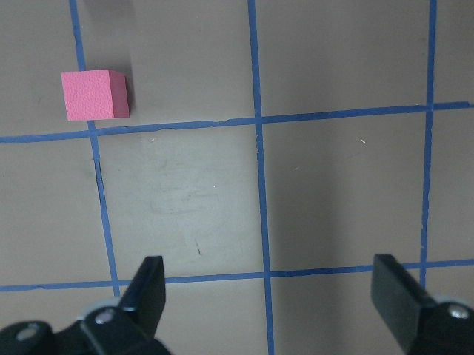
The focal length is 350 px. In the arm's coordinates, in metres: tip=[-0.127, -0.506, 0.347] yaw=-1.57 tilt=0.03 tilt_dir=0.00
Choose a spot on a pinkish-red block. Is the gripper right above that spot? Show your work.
Pinkish-red block: at (94, 92)
Spot straight below the gripper: (256, 159)
Offset right in the image ≈ -0.202 m
Offset up in the image ≈ 0.095 m
Image right, in the arm's axes = (cos(yaw), sin(yaw)) = (cos(-1.57), sin(-1.57)) = (0.001, -1.000)
Image up, in the arm's axes = (-sin(yaw), cos(yaw)) = (1.000, 0.001)
Move = offset right × image right + offset up × image up = -0.202 × (0.001, -1.000) + 0.095 × (1.000, 0.001) = (0.095, 0.202) m
Target = tip + move = (-0.127, -0.506) + (0.095, 0.202) = (-0.032, -0.304) m
Distance to move = √(0.095² + 0.202²) = 0.223 m
Lined up (within 0.02 m)? 0.223 ≥ 0.02, so no
